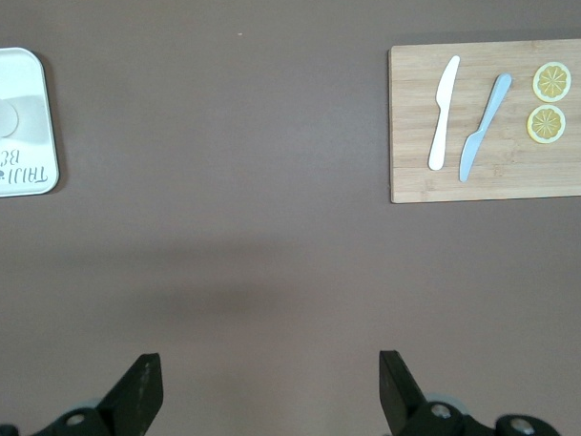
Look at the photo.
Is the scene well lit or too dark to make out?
Well lit
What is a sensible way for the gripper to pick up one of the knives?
Grip it across the handle
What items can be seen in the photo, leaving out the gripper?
Wooden board, two knives, two citrus slices, pale tray-like object with lettering
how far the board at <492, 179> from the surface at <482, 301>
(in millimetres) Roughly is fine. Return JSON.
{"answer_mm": 200}
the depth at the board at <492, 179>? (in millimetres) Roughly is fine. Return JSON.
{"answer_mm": 574}
